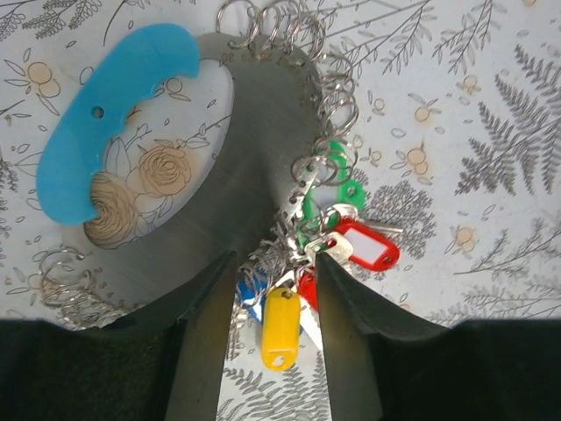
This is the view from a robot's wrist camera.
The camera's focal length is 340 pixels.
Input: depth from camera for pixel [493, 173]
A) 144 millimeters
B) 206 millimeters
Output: B
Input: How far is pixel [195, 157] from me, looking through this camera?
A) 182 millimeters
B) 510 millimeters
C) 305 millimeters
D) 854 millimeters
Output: A
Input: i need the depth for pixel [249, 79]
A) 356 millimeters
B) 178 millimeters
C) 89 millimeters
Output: B
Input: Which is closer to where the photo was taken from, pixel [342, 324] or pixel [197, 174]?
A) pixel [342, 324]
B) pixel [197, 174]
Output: A
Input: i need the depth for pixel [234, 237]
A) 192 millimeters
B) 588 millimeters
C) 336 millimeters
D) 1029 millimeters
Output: A
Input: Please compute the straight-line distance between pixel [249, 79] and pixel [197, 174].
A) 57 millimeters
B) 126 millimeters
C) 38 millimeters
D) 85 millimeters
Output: A
